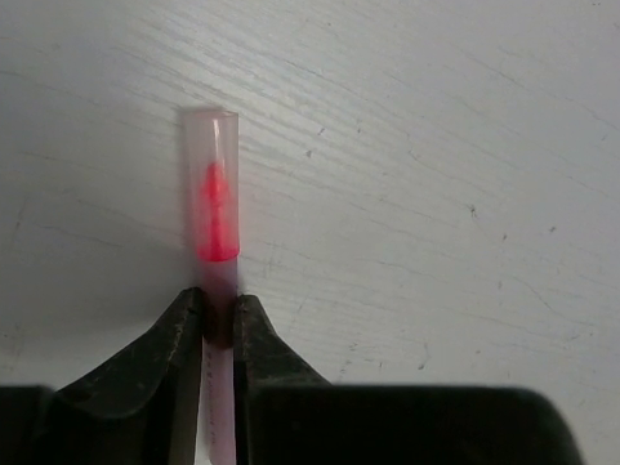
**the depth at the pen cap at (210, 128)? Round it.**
0.13 meters

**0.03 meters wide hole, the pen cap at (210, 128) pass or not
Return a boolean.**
true

